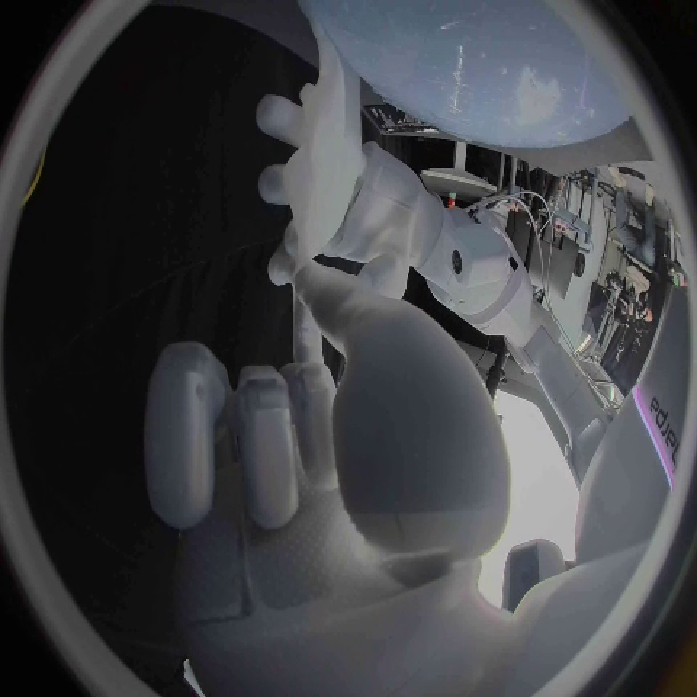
Please tell me the depth of the surface at column 208, row 176 as seen from the camera.
Options: 34.1cm | 9.9cm | 22.6cm | 14.9cm
34.1cm
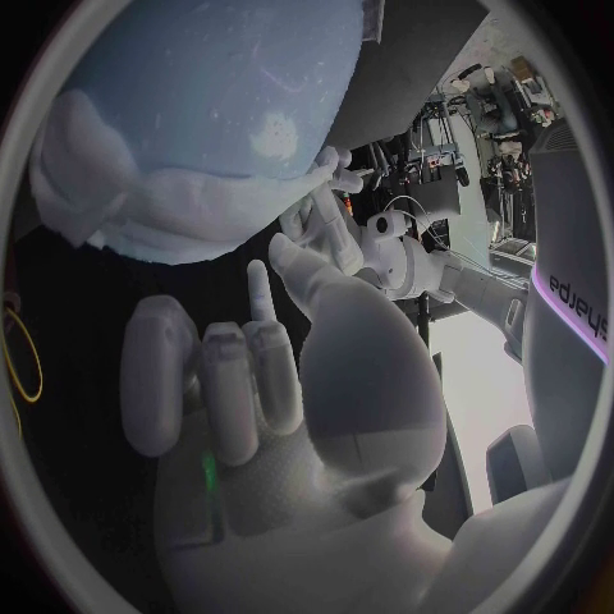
Please tell me the depth of the surface at column 452, row 257 as seen from the camera.
Options: 58.7cm | 11.7cm | 20.0cm | 34.3cm
34.3cm
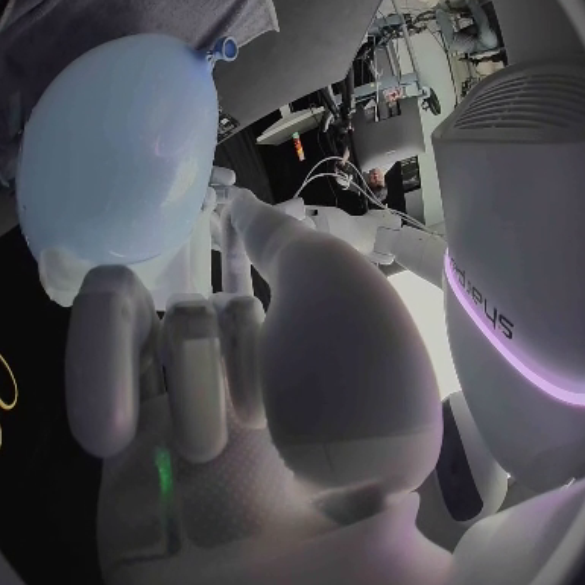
Please tell me the depth of the surface at column 411, row 98 as seen from the camera.
Options: 177.1cm | 98.6cm
98.6cm
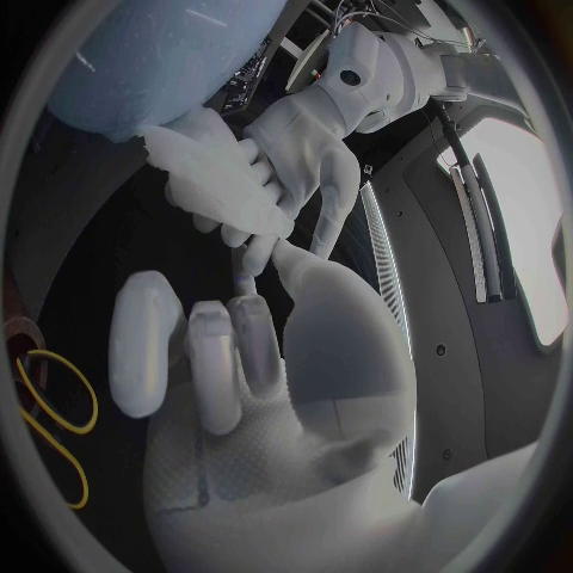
Please tell me the depth of the surface at column 394, row 135 as seen from the camera.
Options: 688.7cm | 178.8cm | 350.9cm | 1351.8cm
178.8cm
